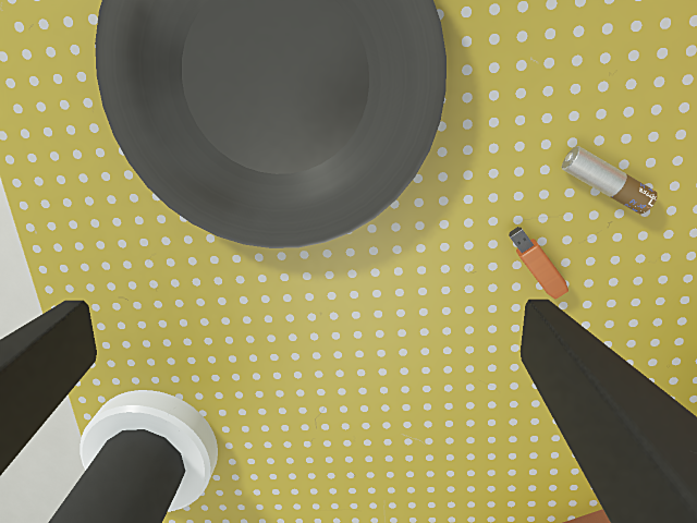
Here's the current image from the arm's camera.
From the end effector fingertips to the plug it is 0.223 m.
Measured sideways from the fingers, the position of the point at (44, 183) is 0.172 m left.
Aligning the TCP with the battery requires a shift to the right.
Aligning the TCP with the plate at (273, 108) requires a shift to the left.
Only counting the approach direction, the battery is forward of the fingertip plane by 0.180 m.
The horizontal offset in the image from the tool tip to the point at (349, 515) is 0.008 m right.
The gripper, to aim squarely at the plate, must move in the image up.
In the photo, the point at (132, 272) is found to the left of the gripper.
